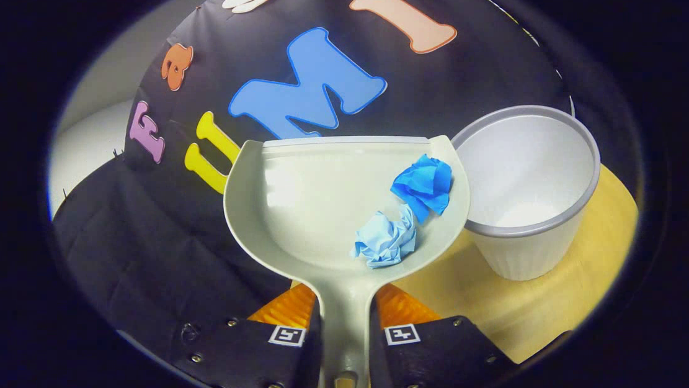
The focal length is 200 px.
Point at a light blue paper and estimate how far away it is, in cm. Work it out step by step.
Position in the image: (386, 239)
Opposite edges: (354, 245), (416, 231)
Span in pixels = √((416 - 354)² + (245 - 231)²) = 64 px
True span ≈ 5.1 cm
Depth = focal length × true span / span in pixels = 200 × 5.1 / 64 = 15.9 cm
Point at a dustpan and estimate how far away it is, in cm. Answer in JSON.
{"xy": [320, 205], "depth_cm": 17.1}
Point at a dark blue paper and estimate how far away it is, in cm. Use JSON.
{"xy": [424, 185], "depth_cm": 15.0}
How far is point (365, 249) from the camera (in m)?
0.148
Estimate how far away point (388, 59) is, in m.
0.407
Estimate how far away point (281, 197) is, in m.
0.175
